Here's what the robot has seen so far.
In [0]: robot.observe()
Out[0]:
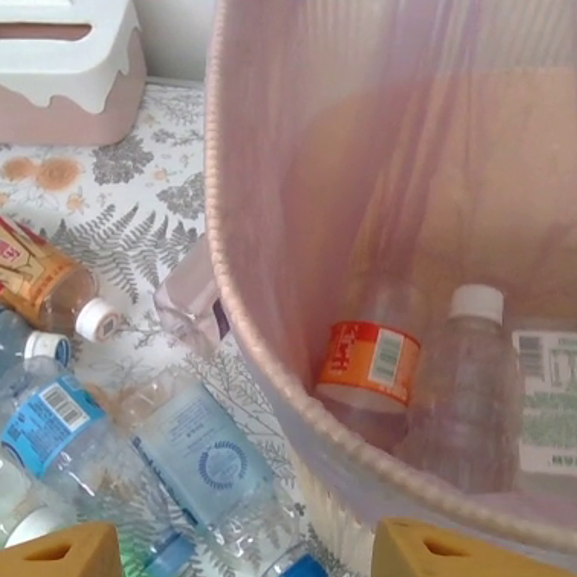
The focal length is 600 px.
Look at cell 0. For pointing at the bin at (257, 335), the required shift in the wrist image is up.
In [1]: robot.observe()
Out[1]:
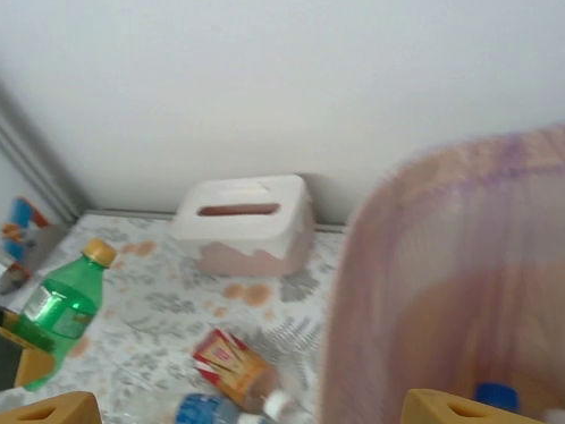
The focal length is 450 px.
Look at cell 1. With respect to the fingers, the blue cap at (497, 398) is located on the right.
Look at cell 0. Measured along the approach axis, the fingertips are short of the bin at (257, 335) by 0.03m.
